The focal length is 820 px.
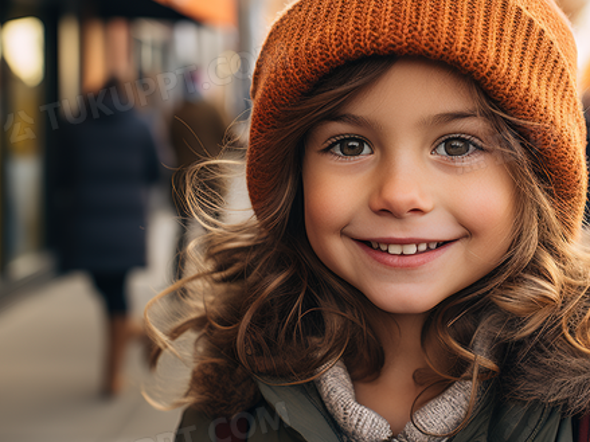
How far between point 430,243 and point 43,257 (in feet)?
27.0

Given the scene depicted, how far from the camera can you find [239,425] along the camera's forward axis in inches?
64.3

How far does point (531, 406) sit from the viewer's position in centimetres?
147

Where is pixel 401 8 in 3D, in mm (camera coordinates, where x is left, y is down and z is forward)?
(-193, -386, 1474)

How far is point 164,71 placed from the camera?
15966 millimetres

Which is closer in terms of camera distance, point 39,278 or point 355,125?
point 355,125

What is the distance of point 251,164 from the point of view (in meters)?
1.74

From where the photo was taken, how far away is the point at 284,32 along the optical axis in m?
1.62

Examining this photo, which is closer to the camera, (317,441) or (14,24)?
(317,441)

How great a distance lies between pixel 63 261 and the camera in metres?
5.27

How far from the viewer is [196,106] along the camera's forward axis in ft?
23.8

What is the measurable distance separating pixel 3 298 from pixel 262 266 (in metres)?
6.36

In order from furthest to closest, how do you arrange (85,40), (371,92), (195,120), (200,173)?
1. (85,40)
2. (195,120)
3. (200,173)
4. (371,92)

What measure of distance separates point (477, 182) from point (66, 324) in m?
6.14

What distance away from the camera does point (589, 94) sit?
19.6ft

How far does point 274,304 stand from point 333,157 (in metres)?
0.40

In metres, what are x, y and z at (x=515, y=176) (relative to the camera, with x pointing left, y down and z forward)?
(-0.42, -0.08, 1.52)

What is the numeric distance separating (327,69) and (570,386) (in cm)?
72

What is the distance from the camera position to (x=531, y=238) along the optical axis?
5.06ft

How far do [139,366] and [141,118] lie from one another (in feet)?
5.75

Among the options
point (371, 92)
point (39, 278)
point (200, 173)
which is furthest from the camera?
point (39, 278)

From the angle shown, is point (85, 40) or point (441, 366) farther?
point (85, 40)

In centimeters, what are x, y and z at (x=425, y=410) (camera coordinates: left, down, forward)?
(-25, 36, 155)
